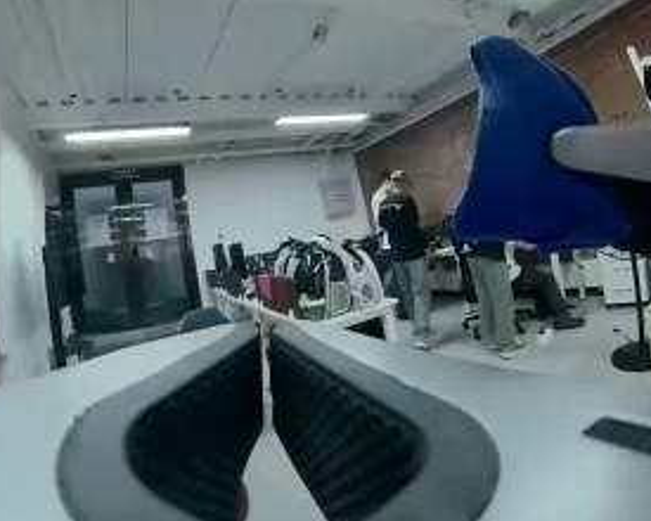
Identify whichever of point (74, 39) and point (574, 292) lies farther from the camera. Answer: point (574, 292)
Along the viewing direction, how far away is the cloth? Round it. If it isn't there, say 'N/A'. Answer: about 0.2 meters
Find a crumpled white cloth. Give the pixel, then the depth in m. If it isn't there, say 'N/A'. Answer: N/A
